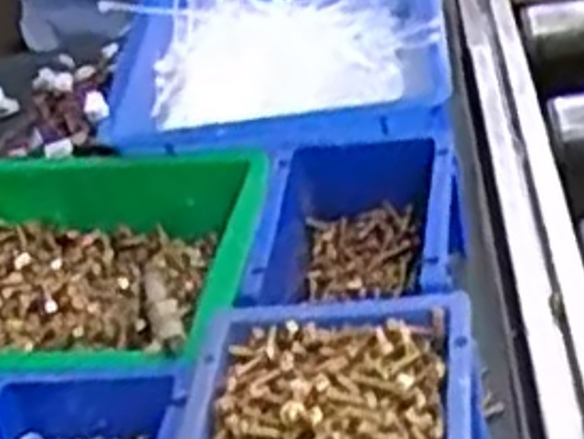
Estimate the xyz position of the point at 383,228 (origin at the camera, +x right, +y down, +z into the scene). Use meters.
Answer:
(0.052, 0.005, 0.723)

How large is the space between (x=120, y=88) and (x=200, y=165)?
0.117m

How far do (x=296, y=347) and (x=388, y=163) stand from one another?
0.182 metres

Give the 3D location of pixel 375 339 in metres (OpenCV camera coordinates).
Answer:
(0.037, 0.052, 0.567)

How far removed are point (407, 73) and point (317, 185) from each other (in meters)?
0.173

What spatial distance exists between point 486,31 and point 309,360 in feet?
1.575

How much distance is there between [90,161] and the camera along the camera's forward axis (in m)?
0.749

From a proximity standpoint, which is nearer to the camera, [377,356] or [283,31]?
[377,356]

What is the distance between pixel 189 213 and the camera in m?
0.751

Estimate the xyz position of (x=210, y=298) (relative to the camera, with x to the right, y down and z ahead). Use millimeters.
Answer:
(-38, 37, 618)

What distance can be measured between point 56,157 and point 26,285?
0.085 metres

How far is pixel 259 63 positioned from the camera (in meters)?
0.884

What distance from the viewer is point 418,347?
0.567 m

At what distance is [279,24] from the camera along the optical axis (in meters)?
0.909

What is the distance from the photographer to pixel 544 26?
1.011m

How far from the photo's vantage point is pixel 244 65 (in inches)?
34.65

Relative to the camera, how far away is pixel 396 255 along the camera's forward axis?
28.33 inches

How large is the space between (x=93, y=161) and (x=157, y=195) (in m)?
0.043

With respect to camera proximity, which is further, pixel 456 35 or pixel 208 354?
pixel 456 35

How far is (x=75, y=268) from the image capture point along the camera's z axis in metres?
0.735
